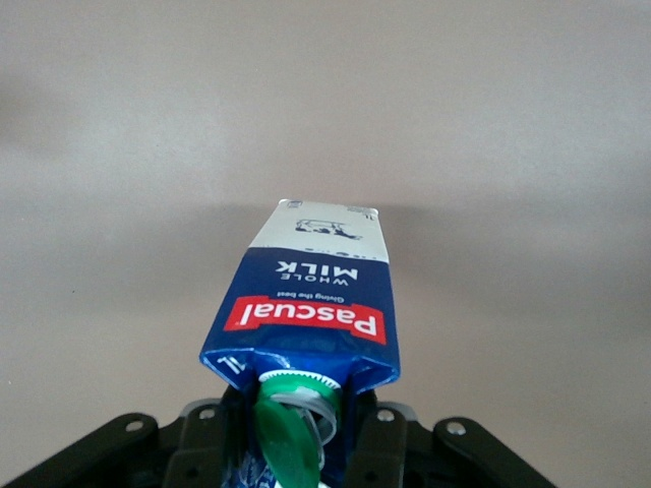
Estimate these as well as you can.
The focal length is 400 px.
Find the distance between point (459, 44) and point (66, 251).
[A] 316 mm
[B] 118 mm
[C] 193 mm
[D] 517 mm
[D]
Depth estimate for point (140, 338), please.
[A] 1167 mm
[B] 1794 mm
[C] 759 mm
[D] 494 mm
[D]
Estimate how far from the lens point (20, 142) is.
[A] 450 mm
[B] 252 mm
[A]
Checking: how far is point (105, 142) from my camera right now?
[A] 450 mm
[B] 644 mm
[A]
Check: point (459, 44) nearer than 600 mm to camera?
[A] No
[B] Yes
[B]
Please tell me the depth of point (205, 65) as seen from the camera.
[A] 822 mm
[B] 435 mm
[B]
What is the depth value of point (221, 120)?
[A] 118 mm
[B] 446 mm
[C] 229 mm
[B]
